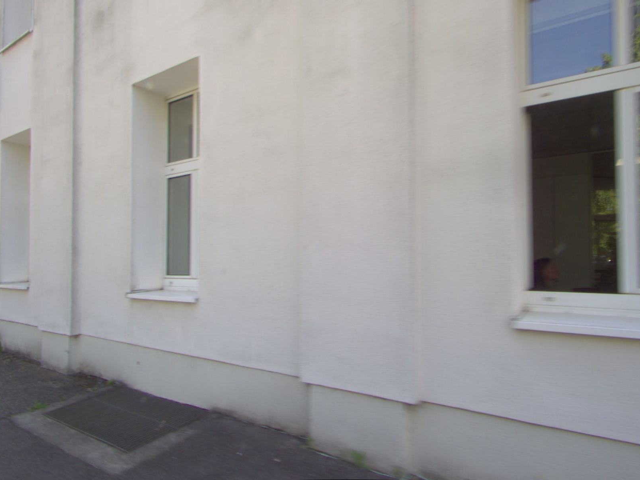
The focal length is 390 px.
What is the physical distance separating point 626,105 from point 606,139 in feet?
13.5

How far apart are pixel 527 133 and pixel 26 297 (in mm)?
6831

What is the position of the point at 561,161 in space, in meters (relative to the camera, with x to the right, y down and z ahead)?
(4.14, -1.29, 6.50)

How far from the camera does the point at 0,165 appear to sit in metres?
6.80

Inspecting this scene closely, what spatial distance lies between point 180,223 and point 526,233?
4.01 metres

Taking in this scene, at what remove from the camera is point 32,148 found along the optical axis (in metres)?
7.07

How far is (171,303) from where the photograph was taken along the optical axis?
401 centimetres

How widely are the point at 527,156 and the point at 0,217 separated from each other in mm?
7773

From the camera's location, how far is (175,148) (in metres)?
5.01

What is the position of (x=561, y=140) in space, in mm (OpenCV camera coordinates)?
(3569, -1417, 5608)

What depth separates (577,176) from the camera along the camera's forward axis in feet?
20.8

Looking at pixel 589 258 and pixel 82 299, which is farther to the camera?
pixel 589 258

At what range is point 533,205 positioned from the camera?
2.55m

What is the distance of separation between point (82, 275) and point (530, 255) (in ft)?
16.7

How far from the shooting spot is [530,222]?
2.56 metres

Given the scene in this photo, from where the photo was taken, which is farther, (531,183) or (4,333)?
(4,333)

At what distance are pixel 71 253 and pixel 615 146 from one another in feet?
25.9

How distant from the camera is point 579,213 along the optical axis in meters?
5.94

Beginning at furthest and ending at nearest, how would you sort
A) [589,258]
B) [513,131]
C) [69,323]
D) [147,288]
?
1. [589,258]
2. [69,323]
3. [147,288]
4. [513,131]

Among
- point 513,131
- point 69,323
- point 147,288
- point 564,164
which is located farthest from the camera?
point 564,164

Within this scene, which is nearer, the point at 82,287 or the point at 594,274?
the point at 82,287

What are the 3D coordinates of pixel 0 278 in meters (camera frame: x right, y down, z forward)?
(-5.12, 0.60, 6.66)

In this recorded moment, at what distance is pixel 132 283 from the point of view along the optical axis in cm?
452
